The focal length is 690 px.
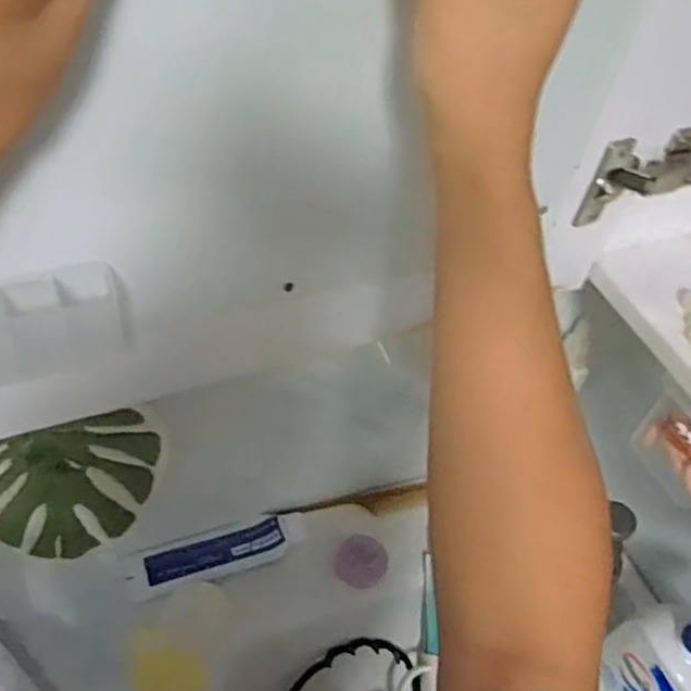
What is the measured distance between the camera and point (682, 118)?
0.468 m

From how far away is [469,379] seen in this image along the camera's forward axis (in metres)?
0.294

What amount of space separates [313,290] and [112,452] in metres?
0.216

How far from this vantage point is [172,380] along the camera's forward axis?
422 millimetres

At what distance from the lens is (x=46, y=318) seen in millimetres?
335

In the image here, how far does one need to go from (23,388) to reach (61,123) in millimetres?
149

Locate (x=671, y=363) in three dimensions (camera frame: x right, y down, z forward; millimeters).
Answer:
(217, 14, 481)

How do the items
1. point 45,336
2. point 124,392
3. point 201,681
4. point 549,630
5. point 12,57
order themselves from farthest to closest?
point 201,681, point 124,392, point 45,336, point 549,630, point 12,57

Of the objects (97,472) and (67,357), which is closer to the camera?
(67,357)

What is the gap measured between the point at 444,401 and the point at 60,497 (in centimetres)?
36.4

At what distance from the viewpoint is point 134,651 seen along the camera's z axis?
0.606m

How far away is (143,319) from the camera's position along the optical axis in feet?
1.221

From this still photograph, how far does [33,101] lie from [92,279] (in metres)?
0.124

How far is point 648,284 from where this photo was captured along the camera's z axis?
520mm

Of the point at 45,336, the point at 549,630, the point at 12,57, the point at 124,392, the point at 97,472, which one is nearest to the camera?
the point at 12,57

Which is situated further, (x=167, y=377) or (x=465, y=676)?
(x=167, y=377)

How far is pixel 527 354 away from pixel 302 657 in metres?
0.514

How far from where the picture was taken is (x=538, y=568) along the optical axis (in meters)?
0.282

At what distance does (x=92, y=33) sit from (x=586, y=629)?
301mm

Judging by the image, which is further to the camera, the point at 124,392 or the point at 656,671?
the point at 656,671

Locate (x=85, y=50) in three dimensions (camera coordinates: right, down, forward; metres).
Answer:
(-0.098, -0.109, 0.263)

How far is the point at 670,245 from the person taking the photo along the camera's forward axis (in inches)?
22.17

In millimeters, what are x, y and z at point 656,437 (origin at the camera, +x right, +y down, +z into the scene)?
(226, 69, 519)
